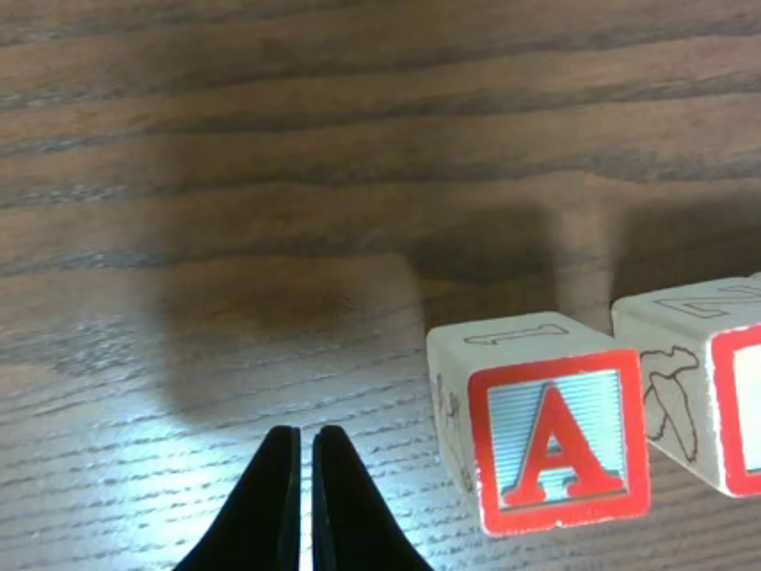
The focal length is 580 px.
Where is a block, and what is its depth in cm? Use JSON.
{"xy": [534, 377], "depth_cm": 9.6}
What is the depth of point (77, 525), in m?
0.13
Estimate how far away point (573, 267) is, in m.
0.12
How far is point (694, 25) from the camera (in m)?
0.12
